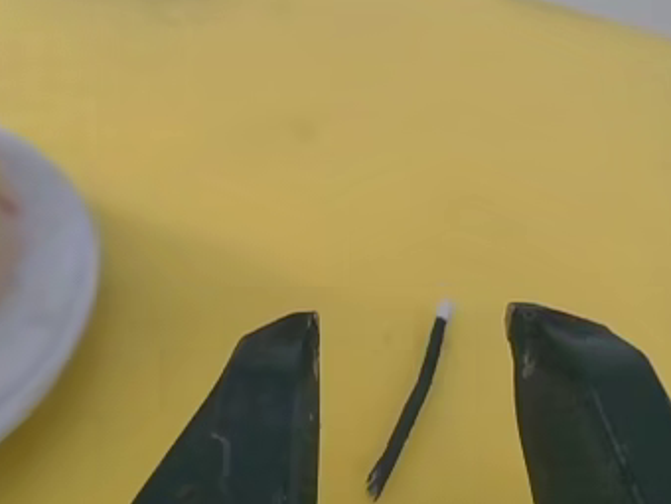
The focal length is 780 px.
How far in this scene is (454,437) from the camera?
0.138 meters

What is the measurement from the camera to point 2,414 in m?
0.117

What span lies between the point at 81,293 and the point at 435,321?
69mm

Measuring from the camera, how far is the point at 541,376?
3.33 inches

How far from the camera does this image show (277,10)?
28.2cm

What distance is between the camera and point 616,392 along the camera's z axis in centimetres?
7.2

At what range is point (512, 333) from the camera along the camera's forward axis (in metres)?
0.098

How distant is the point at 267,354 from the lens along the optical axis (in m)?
0.083

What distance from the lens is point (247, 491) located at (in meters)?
0.065

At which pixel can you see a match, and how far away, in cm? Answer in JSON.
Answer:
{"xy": [413, 402], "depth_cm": 14.0}

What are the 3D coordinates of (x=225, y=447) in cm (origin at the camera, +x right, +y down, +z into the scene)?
(-1.0, 1.8, 6.9)

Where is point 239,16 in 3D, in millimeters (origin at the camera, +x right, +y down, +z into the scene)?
(-34, -84, 272)
